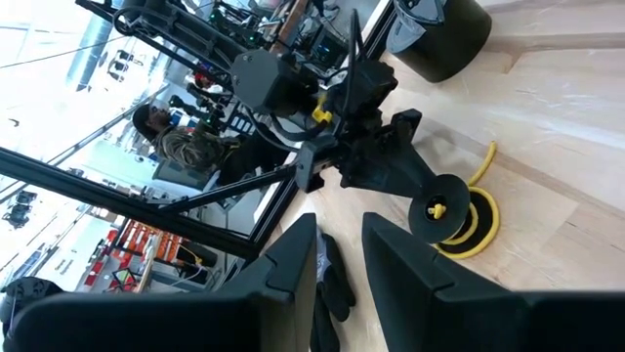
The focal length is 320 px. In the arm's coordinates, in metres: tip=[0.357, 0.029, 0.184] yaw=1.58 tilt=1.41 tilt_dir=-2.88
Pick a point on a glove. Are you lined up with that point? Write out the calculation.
Glove: pixel (335, 299)
Spot straight below the gripper: below the image
Gap right in the image ≈ -0.204 m
Gap up in the image ≈ 0.125 m
Image right, in the arm's axes = (cos(yaw), sin(yaw)) = (cos(1.58), sin(1.58)) = (-0.009, 1.000)
Image up, in the arm's axes = (-sin(yaw), cos(yaw)) = (-1.000, -0.009)
Move = gap right × image right + gap up × image up = -0.204 × (-0.009, 1.000) + 0.125 × (-1.000, -0.009) = (-0.123, -0.205) m
New position = tip + move = (0.357, 0.029) + (-0.123, -0.205) = (0.234, -0.176) m
Distance to move = √((-0.123)² + (-0.205)²) = 0.239 m
Lined up (within 0.02 m)? 0.239 ≥ 0.02, so no
